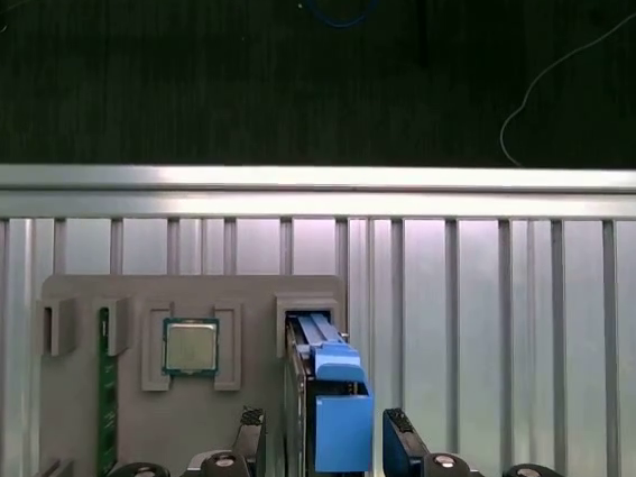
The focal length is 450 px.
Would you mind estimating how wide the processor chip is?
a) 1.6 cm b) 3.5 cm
b) 3.5 cm
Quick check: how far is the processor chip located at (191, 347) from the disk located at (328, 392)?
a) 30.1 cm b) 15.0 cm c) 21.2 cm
b) 15.0 cm
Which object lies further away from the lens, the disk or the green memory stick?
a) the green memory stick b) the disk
a) the green memory stick
